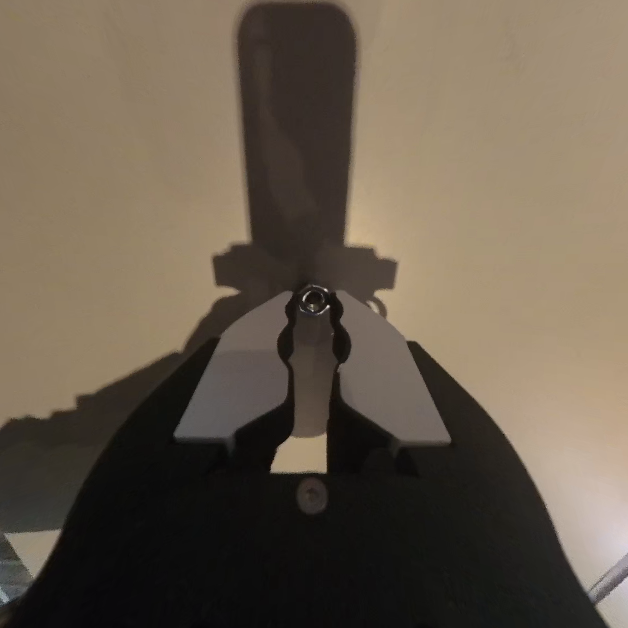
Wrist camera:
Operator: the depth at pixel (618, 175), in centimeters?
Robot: ~12.3 cm
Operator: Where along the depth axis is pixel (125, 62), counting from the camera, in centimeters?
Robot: ~10.5 cm
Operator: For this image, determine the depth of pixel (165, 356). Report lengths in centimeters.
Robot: ~16.1 cm
